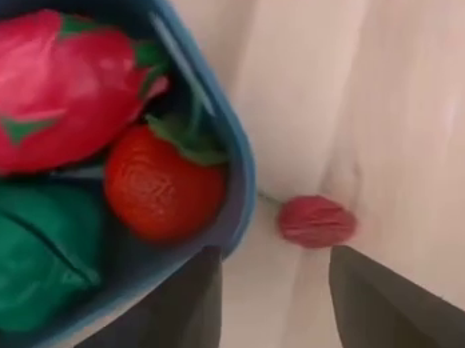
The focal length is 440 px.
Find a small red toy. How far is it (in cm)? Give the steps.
Position in the image: (316, 222)
Opposite edges: (275, 222), (357, 222)
Size in pixels = 357 - 275 = 82 px
Real size ≈ 3.1 cm
Depth = focal length × real size / size in pixels = 440 × 3.1 / 82 = 16.6 cm
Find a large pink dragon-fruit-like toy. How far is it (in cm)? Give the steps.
Position in the image: (36, 76)
Opposite edges: (23, 16), (59, 165)
Size in pixels = √((59 - 23)² + (165 - 16)²) = 153 px
Real size ≈ 4.6 cm
Depth = focal length × real size / size in pixels = 440 × 4.6 / 153 = 13.2 cm
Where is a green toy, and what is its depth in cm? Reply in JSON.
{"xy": [18, 250], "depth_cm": 13.6}
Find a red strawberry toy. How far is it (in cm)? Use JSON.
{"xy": [163, 183], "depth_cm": 13.7}
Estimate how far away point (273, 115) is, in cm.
16.9
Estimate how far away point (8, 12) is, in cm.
13.9
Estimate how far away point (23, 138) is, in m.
0.129
